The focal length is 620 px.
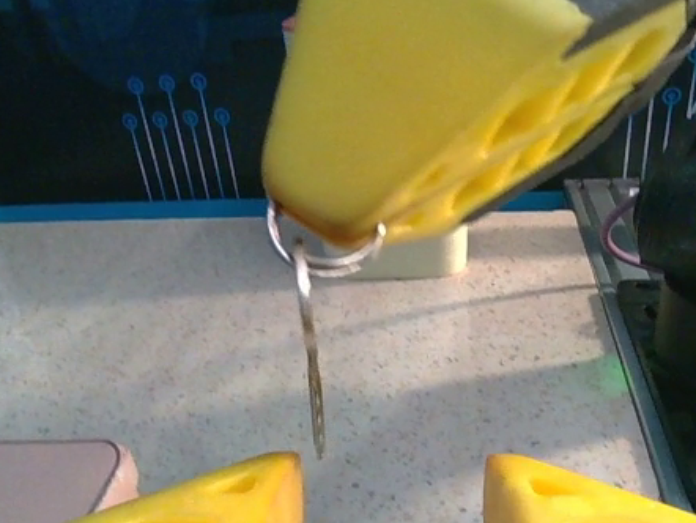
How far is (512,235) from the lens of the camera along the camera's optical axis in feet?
1.790

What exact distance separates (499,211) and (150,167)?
404mm

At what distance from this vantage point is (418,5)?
66mm

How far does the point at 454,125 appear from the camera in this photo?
0.222 ft

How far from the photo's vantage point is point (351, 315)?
46.3 centimetres

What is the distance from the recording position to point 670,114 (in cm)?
57.8

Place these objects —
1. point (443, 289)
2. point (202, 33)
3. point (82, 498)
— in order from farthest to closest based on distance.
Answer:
point (202, 33), point (443, 289), point (82, 498)

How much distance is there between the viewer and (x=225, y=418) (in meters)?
0.379

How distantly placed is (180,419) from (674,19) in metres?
0.361

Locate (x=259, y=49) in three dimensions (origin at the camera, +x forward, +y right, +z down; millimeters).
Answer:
(633, -90, -217)

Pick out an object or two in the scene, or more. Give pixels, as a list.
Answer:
- key (312, 361)

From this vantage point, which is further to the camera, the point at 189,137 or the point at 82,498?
the point at 189,137

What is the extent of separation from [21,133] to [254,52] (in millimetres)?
308

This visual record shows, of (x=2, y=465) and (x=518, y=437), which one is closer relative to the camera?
(x=2, y=465)

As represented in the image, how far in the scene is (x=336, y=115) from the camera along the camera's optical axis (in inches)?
2.84

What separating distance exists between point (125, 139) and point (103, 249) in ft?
0.527

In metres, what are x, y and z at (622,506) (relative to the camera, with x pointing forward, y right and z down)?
(0.071, 0.033, 0.029)

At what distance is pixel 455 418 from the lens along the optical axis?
35.5cm
